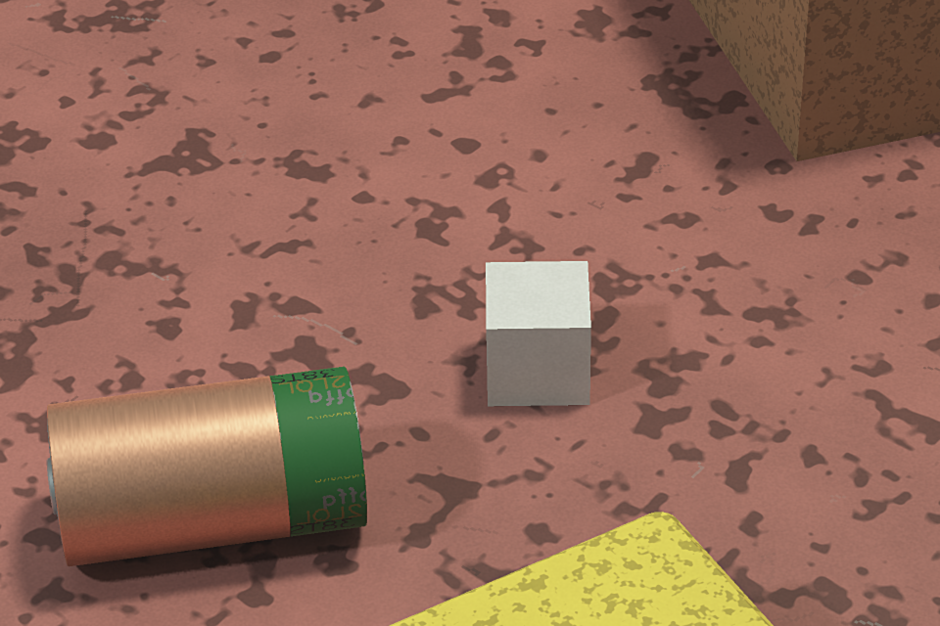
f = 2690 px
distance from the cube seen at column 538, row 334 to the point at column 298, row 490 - 68 mm.
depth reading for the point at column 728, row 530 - 552 mm.
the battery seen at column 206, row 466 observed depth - 530 mm.
